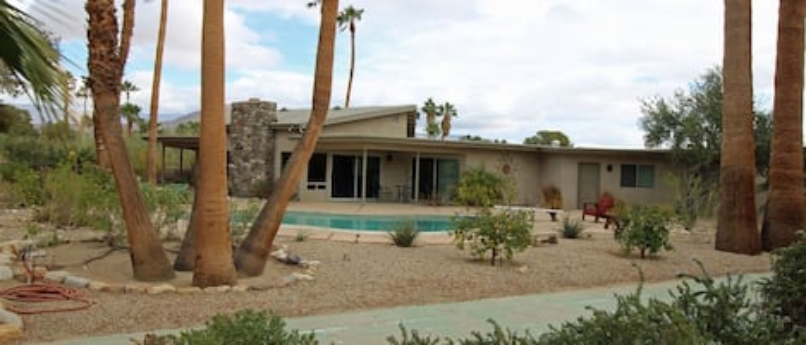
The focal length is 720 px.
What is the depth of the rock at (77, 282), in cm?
895.3
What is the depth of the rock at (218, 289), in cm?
873.0
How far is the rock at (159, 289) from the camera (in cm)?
863.3
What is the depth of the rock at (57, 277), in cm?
926.6
